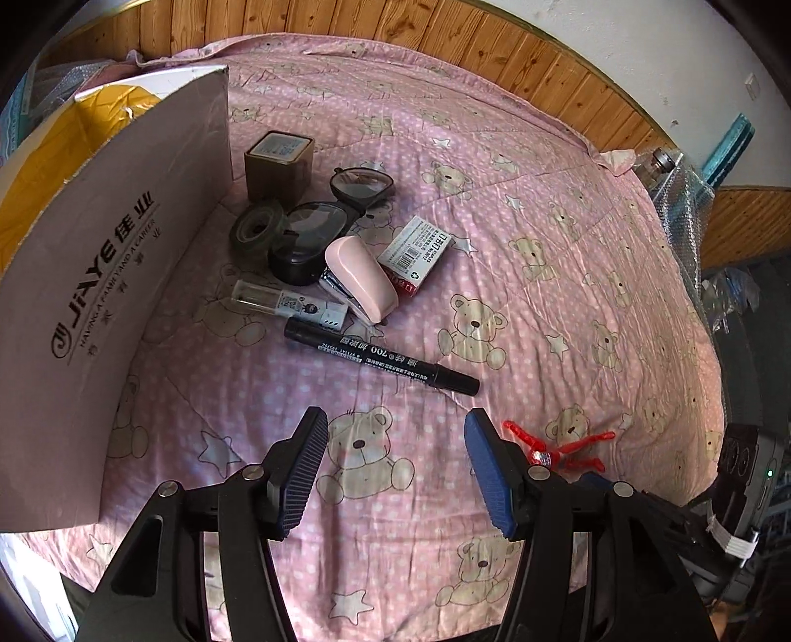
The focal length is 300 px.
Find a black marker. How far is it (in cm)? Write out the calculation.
Position in the image: (435, 375)
Edge pixels: (285, 326), (478, 389)
Apparent size = √((478 − 285)² + (389 − 326)²) = 203 px
Real size ≈ 13.7 cm
Distance from the camera = focal length × real size / apparent size = 300 × 13.7 / 203 = 20.2 cm
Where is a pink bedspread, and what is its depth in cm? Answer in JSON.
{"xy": [556, 297], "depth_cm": 28.3}
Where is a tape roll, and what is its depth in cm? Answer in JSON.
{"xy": [262, 221], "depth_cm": 20.5}
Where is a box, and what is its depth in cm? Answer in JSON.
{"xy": [278, 166], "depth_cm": 19.5}
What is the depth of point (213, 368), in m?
0.168
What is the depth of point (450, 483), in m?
0.179
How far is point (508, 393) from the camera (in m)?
0.220
